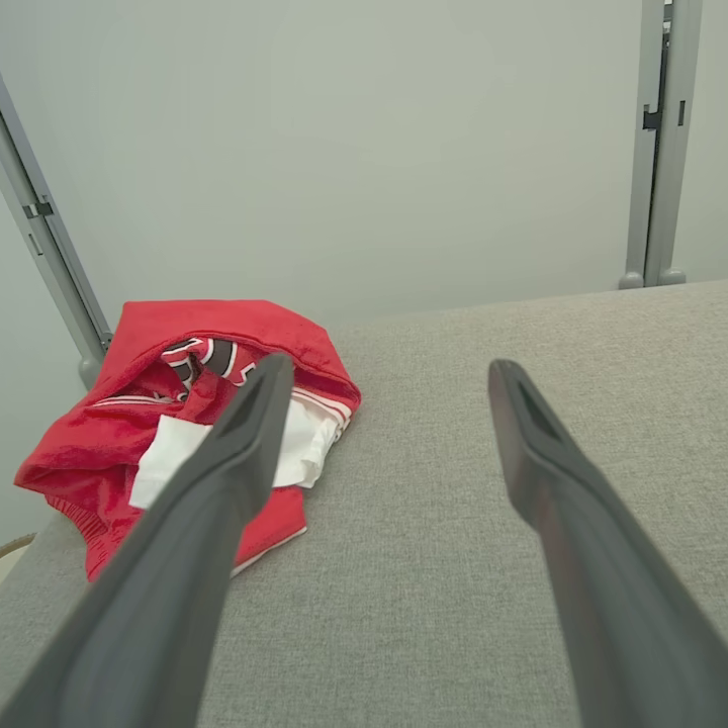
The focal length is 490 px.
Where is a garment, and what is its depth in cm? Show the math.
Position in the image: (188, 345)
Edges: (30, 488), (312, 322)
Span in the image = sqrt((312 - 30)**2 + (488 - 322)**2) = 327 px
True span ~ 19.7 cm
Depth = focal length * true span / span in the image = 490 * 19.7 / 327 = 29.5 cm
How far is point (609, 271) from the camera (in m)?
0.832
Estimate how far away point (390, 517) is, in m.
0.278
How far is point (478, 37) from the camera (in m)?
0.684
